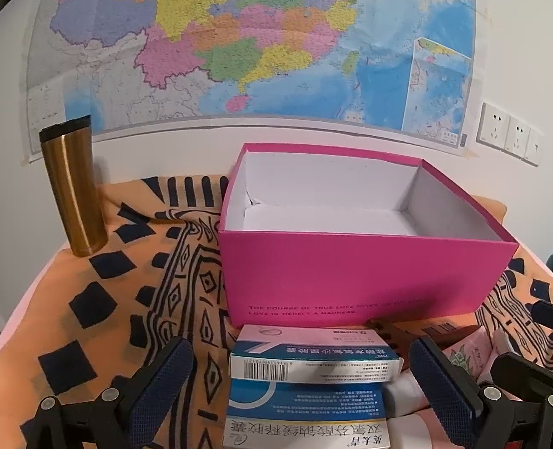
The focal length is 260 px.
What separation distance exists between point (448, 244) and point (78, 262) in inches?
17.14

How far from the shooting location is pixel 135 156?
413 mm

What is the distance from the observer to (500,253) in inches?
7.36

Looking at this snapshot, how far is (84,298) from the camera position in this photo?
0.236m

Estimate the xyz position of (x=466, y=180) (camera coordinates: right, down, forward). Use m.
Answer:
(0.386, -0.107, 0.434)

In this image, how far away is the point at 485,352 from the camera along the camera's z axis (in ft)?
0.551

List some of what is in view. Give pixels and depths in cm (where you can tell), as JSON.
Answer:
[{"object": "open pink box", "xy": [342, 274], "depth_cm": 19.1}, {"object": "gold tumbler", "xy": [72, 184]}, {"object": "orange patterned cloth", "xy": [109, 304], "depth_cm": 22.7}, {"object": "map", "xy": [257, 39], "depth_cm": 33.1}]

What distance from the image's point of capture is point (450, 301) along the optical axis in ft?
0.722

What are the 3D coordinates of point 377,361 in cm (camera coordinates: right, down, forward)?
(6.7, 9.0, 14.7)

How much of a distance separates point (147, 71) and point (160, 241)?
286mm

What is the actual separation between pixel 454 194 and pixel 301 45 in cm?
31.4

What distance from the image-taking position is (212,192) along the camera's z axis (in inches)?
16.20

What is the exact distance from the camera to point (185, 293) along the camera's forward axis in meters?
0.260

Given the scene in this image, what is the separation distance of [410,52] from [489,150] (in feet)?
0.867

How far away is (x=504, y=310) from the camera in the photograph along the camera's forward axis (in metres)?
0.231

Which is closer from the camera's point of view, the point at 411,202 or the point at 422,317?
the point at 422,317

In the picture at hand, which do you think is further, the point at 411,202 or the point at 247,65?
the point at 411,202

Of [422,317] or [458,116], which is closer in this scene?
[422,317]
